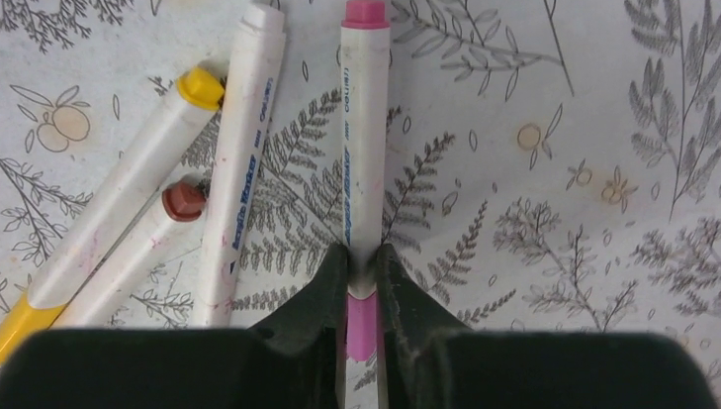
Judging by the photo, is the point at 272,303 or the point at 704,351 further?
the point at 704,351

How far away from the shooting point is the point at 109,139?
0.412 feet

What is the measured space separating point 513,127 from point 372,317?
0.085m

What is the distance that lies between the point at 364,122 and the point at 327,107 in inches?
0.58

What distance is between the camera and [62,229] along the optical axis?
137mm

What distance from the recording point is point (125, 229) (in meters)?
0.134

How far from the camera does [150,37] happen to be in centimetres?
11.5

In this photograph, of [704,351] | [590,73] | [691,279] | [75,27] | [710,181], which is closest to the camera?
[75,27]

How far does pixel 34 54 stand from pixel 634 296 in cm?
22.5

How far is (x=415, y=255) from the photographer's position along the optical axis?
6.11 inches

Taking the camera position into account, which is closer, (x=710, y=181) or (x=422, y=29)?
(x=422, y=29)

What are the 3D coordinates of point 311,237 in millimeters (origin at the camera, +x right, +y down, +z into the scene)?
(-17, 11, 147)

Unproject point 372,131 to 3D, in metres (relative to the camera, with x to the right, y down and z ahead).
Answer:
(0.003, -0.021, 0.122)

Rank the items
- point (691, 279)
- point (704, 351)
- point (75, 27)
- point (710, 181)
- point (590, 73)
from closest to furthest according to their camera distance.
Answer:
point (75, 27) → point (590, 73) → point (710, 181) → point (691, 279) → point (704, 351)

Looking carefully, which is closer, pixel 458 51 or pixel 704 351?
pixel 458 51

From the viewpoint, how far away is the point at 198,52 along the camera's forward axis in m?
0.118

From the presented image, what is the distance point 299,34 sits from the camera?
118mm

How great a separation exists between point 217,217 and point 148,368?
0.333ft

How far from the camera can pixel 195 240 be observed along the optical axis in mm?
143

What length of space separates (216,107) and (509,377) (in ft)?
0.359

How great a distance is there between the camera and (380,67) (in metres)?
0.115

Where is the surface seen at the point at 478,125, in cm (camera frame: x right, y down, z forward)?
(3.8, -2.5, 13.6)

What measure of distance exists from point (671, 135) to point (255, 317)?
161mm
